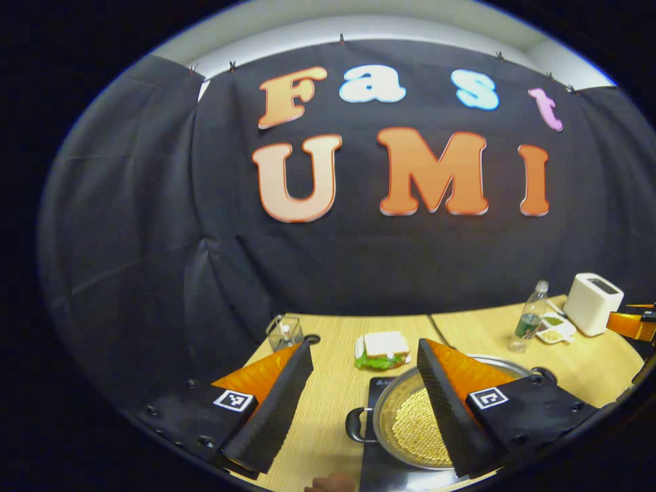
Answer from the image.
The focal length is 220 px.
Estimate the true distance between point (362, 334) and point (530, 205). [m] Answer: 0.767 m or so.
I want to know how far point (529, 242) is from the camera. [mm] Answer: It's 525 mm away.
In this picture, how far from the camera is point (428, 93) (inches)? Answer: Estimated at 19.7 in.
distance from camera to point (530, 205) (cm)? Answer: Roughly 49.3 cm.
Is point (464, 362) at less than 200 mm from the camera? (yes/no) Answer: yes
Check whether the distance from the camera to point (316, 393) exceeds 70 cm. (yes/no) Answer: no
